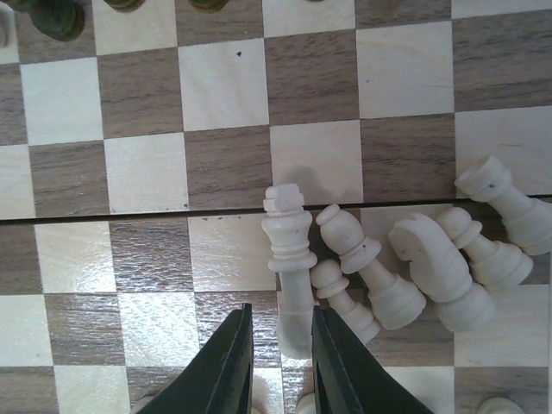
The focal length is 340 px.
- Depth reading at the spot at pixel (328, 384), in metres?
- Close to 0.074 meters.
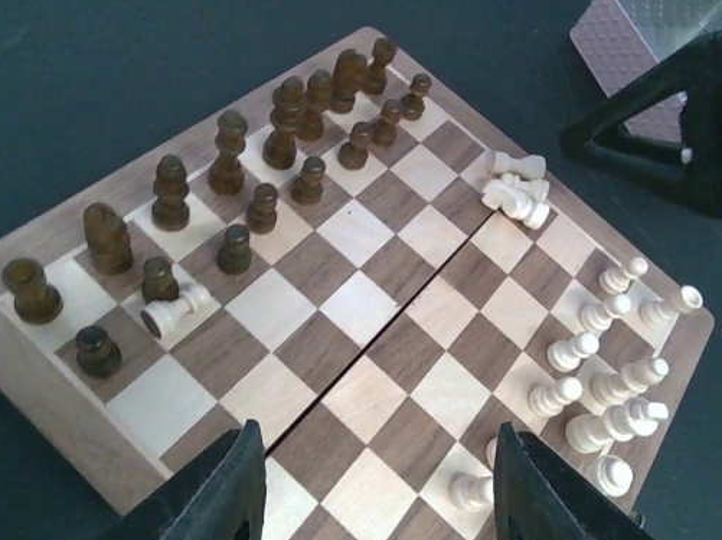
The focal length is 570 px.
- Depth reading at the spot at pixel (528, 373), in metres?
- Close to 0.280 meters.
